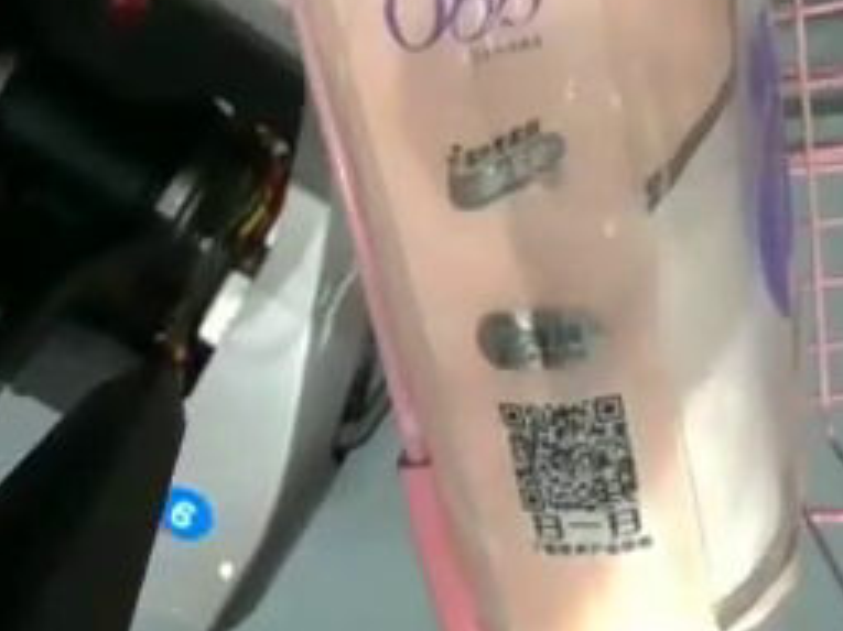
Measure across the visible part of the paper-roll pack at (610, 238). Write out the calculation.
Actual span ≈ 9.4 cm
Endpoints: (366, 272), (788, 214)
Span in pixels = √((788 − 366)² + (272 − 214)²) = 426 px
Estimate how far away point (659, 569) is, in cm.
23.9
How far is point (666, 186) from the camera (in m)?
0.212
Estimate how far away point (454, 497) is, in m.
0.253
